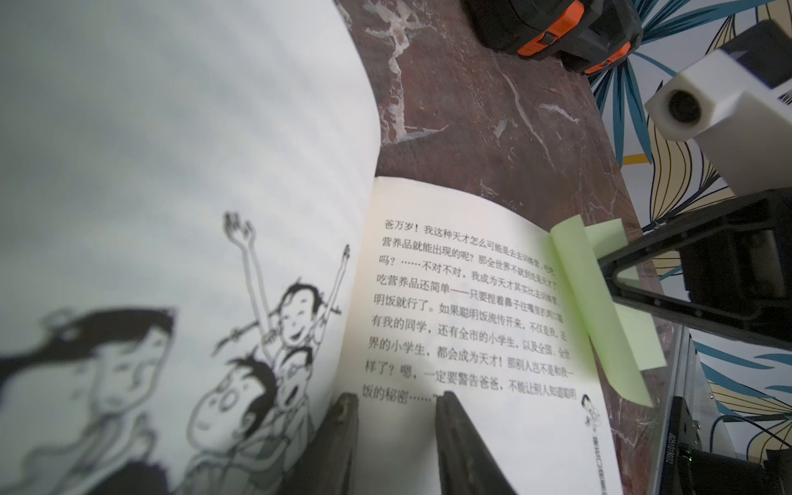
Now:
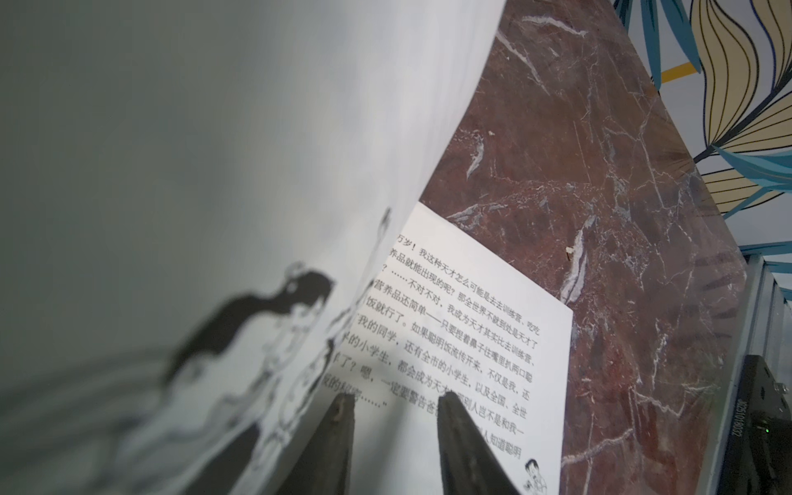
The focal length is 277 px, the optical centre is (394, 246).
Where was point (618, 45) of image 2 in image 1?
[597, 132]
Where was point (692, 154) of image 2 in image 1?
[641, 224]
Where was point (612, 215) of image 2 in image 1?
hidden
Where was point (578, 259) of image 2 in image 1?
hidden
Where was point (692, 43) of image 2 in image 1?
[647, 140]
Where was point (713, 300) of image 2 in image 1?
hidden
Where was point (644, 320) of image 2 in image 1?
hidden
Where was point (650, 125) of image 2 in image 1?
[616, 201]
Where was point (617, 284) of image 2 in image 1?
hidden
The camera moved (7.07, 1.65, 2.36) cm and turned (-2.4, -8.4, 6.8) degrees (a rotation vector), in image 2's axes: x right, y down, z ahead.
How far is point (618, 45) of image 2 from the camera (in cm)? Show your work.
Same point in image 1: (597, 132)
Lens distortion: small, but non-square pixels can throw off triangulation
Depth by eye ≈ 36.3 cm
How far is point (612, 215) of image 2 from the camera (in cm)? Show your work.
Same point in image 1: hidden, so can't triangulate
Depth by eye ≈ 25.3 cm
